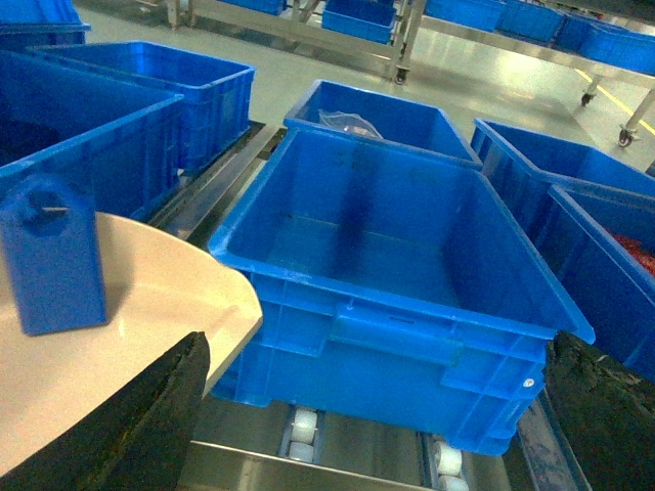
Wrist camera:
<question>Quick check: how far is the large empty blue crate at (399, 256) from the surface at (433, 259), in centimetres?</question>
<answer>The distance is about 6.1 centimetres.</answer>
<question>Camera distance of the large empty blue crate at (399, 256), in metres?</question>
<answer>Looks like 0.703 metres.</answer>
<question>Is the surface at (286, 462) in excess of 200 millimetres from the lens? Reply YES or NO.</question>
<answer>YES.</answer>
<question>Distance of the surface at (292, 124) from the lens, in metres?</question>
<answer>Approximately 0.670 metres.</answer>
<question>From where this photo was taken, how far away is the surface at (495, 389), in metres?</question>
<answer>Its depth is about 0.356 metres.</answer>
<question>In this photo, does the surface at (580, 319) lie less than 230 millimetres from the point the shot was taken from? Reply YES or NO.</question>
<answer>NO.</answer>
